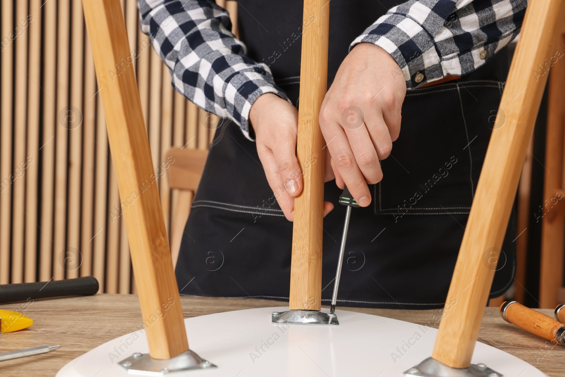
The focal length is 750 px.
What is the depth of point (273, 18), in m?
0.905
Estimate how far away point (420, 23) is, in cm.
71.2
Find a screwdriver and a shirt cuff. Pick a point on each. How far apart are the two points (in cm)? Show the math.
Screwdriver: at (344, 237), depth ≈ 66.7 cm
Shirt cuff: at (405, 48), depth ≈ 69.8 cm
Difference in the image plane ≈ 18.5 cm
Depth difference = 69.8 - 66.7 = 3.1 cm
Straight-line distance = sqrt(difference in the image plane^2 + depth difference^2) = sqrt(18.5^2 + 3.1^2) = 18.8 cm
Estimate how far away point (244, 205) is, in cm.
91.7
